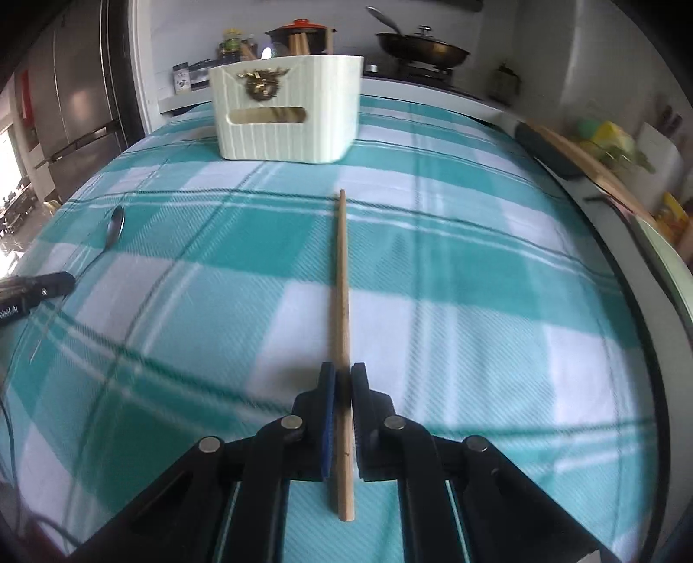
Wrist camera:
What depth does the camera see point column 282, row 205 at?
8.4 inches, roughly.
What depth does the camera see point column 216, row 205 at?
8.5 inches, roughly.
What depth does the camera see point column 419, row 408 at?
4.7 inches, roughly.
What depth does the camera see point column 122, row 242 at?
7.3 inches, roughly.
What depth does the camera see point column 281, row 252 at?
7.1 inches, roughly.
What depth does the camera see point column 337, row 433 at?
4.4 inches, roughly.
